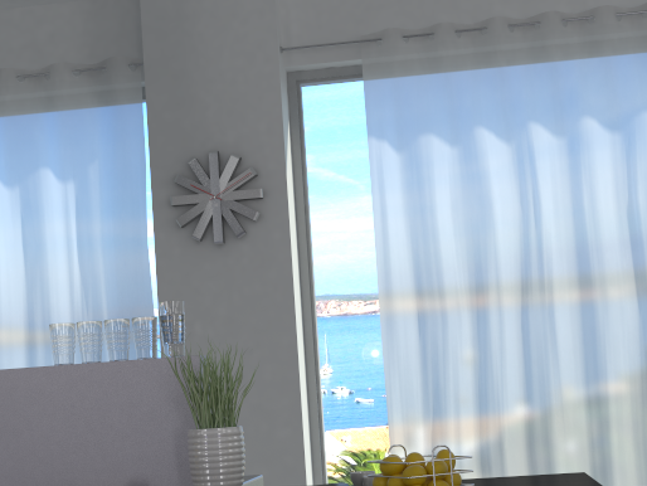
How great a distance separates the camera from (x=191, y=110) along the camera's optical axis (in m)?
6.18

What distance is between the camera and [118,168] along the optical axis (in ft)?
20.4

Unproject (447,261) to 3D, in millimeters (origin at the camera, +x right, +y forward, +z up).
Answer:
(663, 5974, -99)

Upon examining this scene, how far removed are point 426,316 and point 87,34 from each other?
251cm

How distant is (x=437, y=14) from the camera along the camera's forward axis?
6.22m

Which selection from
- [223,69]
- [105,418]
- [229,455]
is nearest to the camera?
[229,455]

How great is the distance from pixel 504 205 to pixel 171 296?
185 cm

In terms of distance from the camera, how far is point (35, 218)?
630 centimetres

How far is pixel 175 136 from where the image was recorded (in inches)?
243

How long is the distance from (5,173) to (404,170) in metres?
2.23

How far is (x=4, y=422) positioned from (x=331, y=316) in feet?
10.6

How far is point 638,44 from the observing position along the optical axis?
601 cm

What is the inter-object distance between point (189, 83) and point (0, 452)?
3.41m

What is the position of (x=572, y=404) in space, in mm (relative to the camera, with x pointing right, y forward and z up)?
(1298, 5765, -844)

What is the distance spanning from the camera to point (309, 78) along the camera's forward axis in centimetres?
637

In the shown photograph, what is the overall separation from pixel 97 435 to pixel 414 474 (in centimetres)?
97

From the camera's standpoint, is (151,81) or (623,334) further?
(151,81)

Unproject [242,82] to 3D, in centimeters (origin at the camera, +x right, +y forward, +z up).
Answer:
(-44, 616, 86)

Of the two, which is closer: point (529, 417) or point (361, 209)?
point (529, 417)

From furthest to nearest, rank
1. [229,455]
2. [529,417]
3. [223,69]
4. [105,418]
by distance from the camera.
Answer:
1. [223,69]
2. [529,417]
3. [105,418]
4. [229,455]

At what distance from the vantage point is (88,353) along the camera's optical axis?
123 inches

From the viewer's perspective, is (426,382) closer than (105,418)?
No

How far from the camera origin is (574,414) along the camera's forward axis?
18.9 feet
